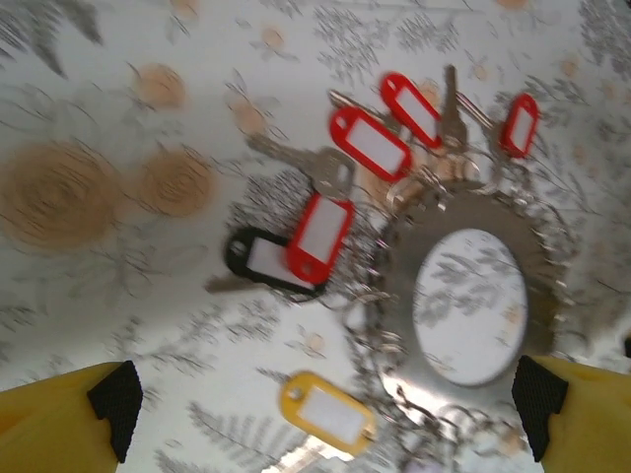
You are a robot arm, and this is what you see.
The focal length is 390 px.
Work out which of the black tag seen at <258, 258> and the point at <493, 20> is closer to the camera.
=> the black tag seen at <258, 258>
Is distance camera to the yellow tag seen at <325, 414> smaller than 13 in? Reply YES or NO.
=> YES
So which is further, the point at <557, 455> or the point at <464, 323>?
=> the point at <464, 323>
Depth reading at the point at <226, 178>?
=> 6.4 in
